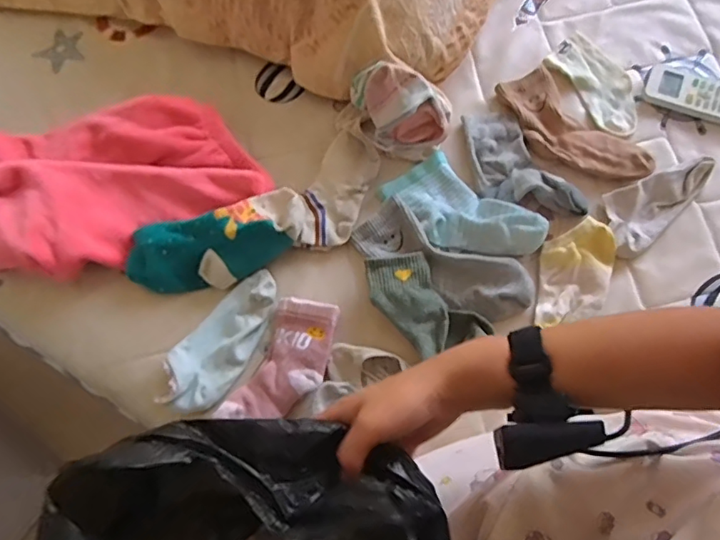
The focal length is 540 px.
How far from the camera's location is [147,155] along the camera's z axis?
2.201ft

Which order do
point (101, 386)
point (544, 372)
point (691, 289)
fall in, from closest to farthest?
point (544, 372)
point (691, 289)
point (101, 386)

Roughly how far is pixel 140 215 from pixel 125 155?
2.95 inches

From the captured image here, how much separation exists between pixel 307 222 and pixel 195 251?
0.416 feet

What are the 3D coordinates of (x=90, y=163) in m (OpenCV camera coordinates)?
(-0.302, -0.120, 0.664)

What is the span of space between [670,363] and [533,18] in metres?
0.567

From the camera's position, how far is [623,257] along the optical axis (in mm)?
587

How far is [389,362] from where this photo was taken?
1.915ft

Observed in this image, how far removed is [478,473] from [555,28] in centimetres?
58.8

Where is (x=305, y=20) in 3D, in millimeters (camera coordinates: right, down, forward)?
(-59, -291, 655)

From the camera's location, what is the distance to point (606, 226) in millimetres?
584

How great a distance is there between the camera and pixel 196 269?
631 mm

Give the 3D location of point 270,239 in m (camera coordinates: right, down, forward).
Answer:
(-0.096, -0.033, 0.616)

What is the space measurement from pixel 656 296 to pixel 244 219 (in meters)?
0.474

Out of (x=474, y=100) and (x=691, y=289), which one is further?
(x=474, y=100)

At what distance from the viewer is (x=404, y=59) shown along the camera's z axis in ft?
2.106

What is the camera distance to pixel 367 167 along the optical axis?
0.656m

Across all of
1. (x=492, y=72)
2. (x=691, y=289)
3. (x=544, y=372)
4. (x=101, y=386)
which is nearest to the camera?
(x=544, y=372)

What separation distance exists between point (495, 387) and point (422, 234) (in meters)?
0.274

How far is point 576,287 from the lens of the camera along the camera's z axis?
58.6cm

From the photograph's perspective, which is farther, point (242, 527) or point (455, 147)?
point (455, 147)

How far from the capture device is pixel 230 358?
1.978 ft

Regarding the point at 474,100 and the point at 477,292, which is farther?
the point at 474,100
